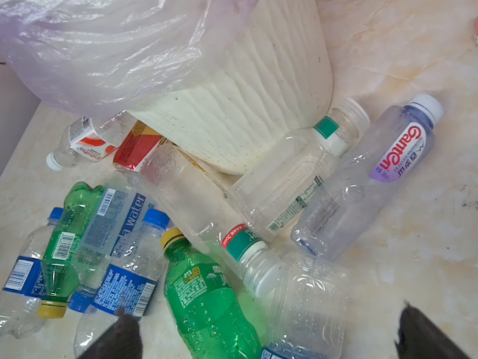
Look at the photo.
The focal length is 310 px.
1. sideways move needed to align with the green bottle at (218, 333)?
It comes to 1.9 inches to the left.
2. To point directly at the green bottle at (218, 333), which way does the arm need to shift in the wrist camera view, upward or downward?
Down, toward the green bottle at (218, 333).
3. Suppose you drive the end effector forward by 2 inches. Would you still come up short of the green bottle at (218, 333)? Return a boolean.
true
